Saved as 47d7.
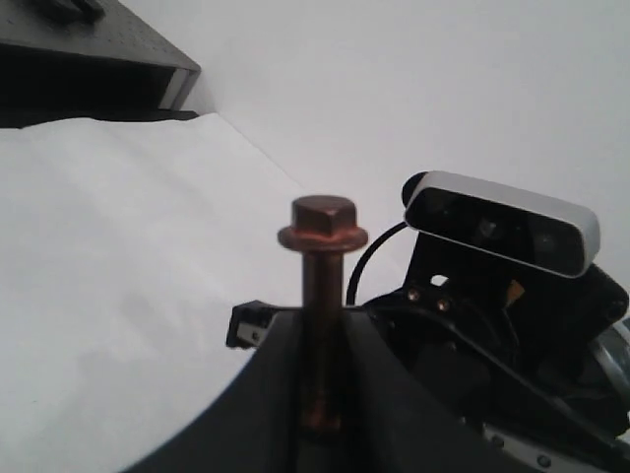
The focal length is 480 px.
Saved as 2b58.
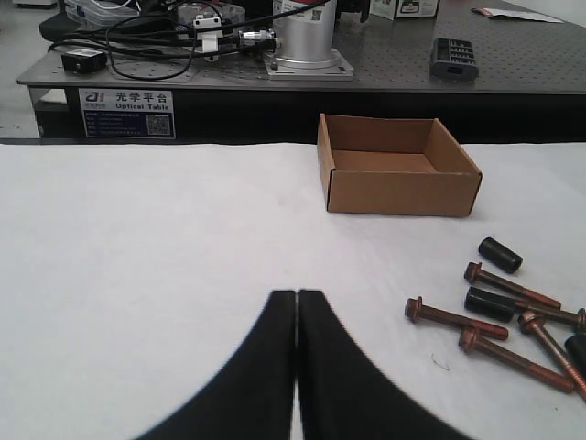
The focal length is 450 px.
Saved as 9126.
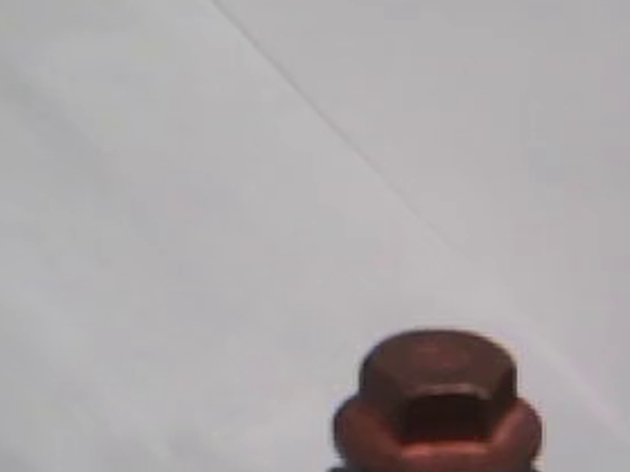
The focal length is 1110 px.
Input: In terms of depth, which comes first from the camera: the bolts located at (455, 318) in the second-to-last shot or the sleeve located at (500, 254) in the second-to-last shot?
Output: The bolts
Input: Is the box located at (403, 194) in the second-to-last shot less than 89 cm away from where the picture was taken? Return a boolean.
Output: True
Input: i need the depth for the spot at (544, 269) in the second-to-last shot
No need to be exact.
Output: 41 cm
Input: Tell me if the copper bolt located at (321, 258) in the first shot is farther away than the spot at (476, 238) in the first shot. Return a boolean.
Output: False
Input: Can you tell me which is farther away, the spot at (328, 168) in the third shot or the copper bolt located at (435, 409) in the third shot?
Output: The spot at (328, 168) in the third shot
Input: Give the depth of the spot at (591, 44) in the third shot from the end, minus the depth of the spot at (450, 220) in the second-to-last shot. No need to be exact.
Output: 13 cm
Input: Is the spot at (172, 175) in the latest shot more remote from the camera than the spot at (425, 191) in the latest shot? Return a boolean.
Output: False
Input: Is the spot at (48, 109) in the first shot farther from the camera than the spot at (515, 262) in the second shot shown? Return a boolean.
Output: True
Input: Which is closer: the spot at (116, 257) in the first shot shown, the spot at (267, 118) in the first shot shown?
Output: The spot at (116, 257) in the first shot shown
